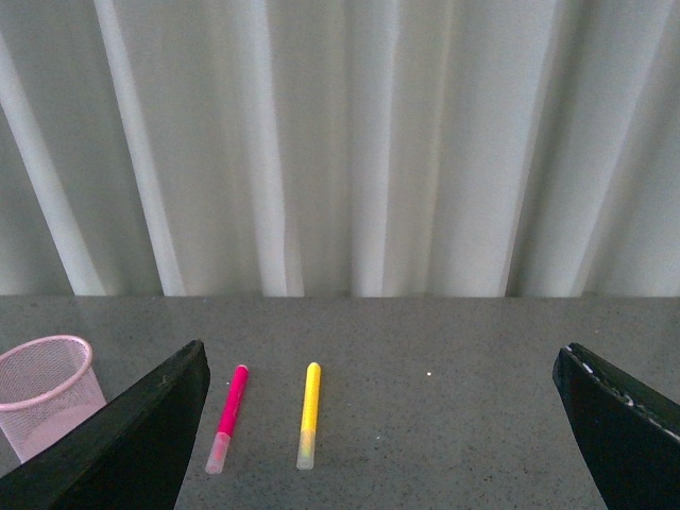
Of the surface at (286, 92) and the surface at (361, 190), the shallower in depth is the surface at (286, 92).
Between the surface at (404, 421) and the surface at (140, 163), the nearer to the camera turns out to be the surface at (404, 421).
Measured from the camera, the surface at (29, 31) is 47.8 centimetres away.
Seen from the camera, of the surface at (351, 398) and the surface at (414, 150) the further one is the surface at (414, 150).
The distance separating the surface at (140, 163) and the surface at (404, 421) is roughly 44.5 centimetres.
